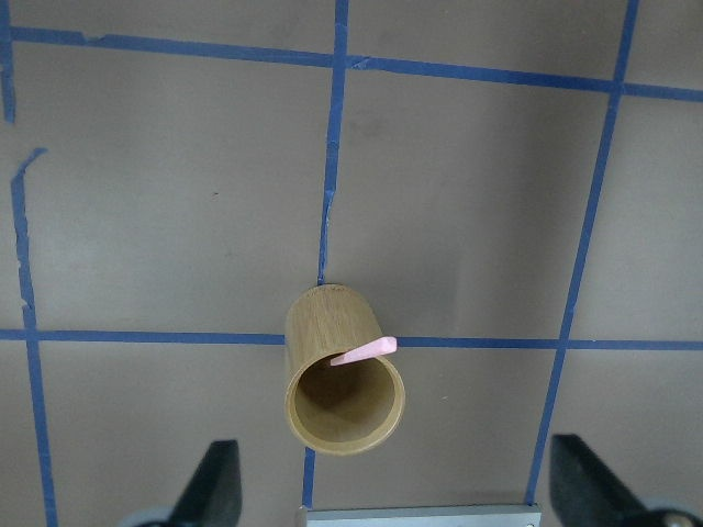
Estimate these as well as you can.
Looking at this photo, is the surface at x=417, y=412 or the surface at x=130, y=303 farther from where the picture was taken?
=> The surface at x=417, y=412, it's more distant.
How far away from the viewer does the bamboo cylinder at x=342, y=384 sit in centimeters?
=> Around 43 cm.
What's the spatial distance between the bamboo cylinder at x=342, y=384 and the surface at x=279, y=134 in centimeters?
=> Close to 21 cm.
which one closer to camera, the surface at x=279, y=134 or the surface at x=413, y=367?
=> Closer: the surface at x=279, y=134
